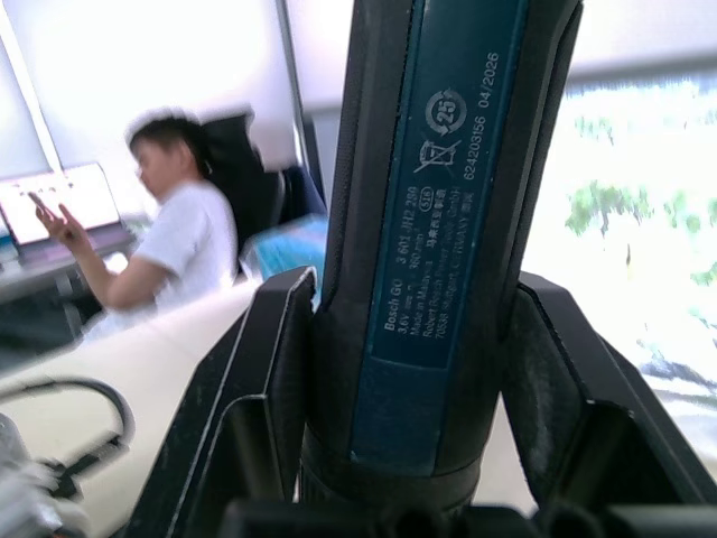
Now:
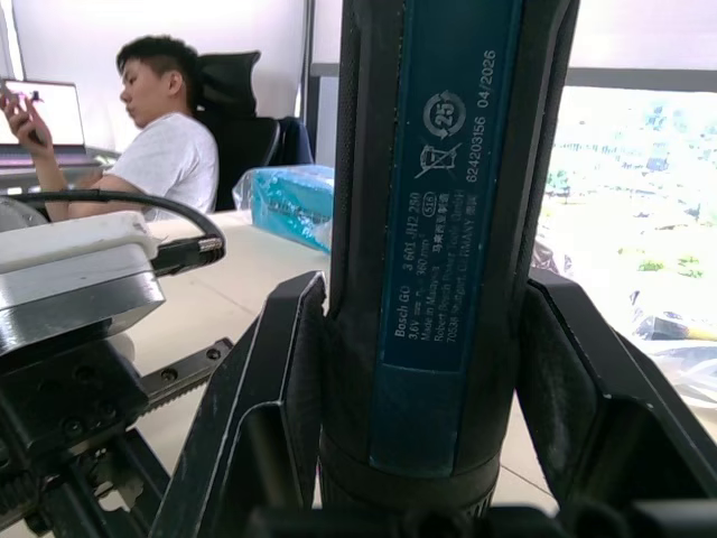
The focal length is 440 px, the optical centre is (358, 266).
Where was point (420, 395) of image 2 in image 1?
moved
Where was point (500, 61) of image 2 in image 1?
on the gripper
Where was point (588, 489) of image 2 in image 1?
on the gripper
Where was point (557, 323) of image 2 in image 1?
on the gripper
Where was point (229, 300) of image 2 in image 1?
hidden
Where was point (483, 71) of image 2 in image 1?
on the gripper
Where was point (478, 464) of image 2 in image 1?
on the gripper
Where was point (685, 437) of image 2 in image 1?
on the gripper
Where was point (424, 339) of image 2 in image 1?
moved
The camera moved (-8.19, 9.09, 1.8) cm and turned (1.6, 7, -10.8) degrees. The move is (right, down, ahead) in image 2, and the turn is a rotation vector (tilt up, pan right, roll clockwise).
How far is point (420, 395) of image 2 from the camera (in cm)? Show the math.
In image 1: it moved, so can't triangulate
Estimated depth ≈ 7.4 cm
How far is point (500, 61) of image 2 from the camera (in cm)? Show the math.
In image 1: it moves with the camera, so can't triangulate
Estimated depth ≈ 6.0 cm
